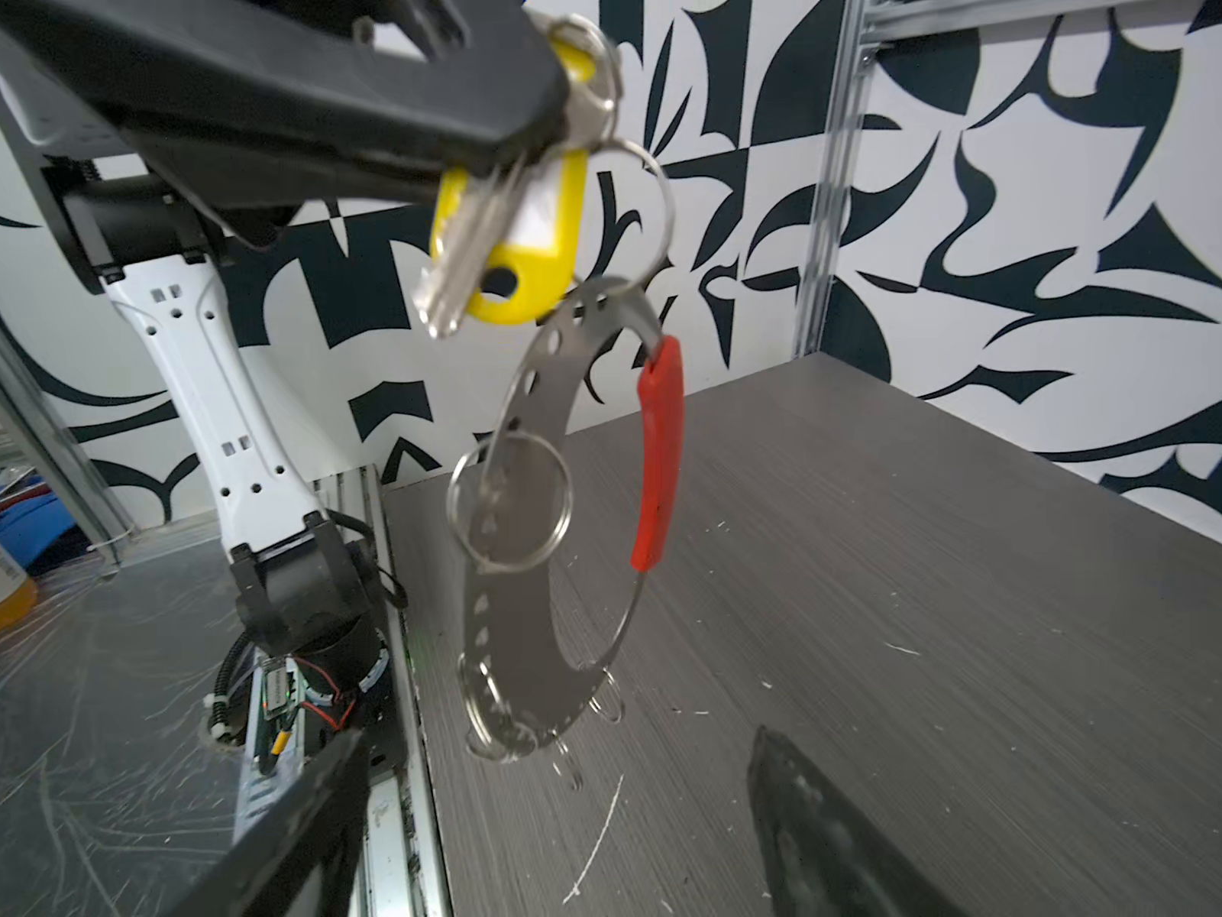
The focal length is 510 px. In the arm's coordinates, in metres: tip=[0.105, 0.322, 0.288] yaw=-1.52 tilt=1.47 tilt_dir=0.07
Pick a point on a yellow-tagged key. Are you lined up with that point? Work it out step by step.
Yellow-tagged key: at (470, 230)
Spot straight below the gripper: below the picture
Error right in the picture ≈ -0.003 m
Error up in the picture ≈ 0.029 m
Picture right, in the arm's axes = (cos(yaw), sin(yaw)) = (cos(-1.52), sin(-1.52)) = (0.051, -0.999)
Picture up, in the arm's axes = (-sin(yaw), cos(yaw)) = (0.999, 0.051)
Move = error right * picture right + error up * picture up = -0.003 * (0.051, -0.999) + 0.029 * (0.999, 0.051) = (0.029, 0.004) m
New position = tip + move = (0.105, 0.322) + (0.029, 0.004) = (0.134, 0.326) m
Distance to move = sqrt(0.029^2 + 0.004^2) = 0.029 m
Lined up (within 0.02 m)? 0.029 >= 0.02, so no
